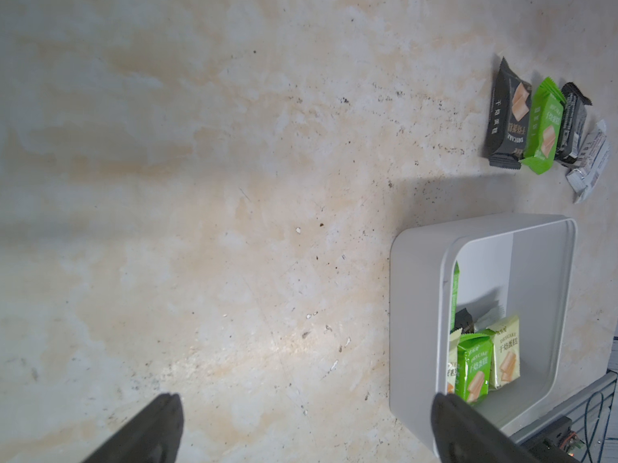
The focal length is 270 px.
### If the green packet at pixel column 547, row 99 were dragged vertically to the bottom of the photo, would the bottom-left quarter contain it?
no

### To bring the green packet at pixel column 547, row 99 to the middle of the view, should the image content be dragged right or left?
left

